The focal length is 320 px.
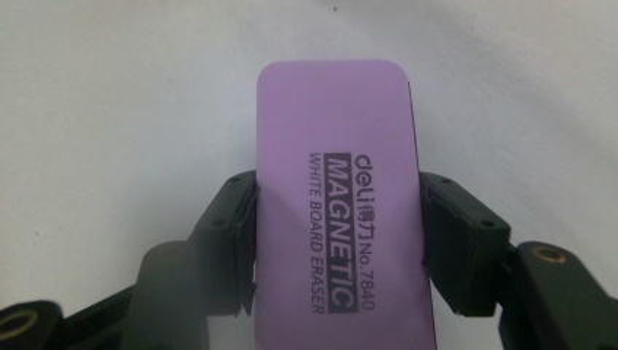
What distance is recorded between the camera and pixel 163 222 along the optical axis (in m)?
0.14

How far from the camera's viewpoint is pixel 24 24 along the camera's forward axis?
7.00 inches

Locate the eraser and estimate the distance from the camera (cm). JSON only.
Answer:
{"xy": [338, 212], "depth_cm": 8.8}

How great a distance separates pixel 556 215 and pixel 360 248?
11.1 cm

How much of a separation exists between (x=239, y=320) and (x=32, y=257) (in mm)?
96

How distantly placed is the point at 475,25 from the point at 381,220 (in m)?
0.15

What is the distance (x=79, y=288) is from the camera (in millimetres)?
132

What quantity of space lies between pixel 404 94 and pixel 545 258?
56 mm

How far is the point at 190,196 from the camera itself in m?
0.14

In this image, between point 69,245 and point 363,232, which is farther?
point 69,245

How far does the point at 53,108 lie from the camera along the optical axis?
161 millimetres

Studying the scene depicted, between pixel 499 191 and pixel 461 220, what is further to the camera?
pixel 499 191

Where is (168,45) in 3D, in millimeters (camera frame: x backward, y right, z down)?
(-172, -77, -70)

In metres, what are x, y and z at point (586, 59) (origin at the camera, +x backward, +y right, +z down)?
(-0.168, 0.149, -0.062)

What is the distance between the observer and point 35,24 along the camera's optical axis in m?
0.18

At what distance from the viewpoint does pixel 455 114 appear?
157mm

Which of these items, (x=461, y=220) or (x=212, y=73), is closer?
(x=461, y=220)

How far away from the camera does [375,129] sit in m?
0.09
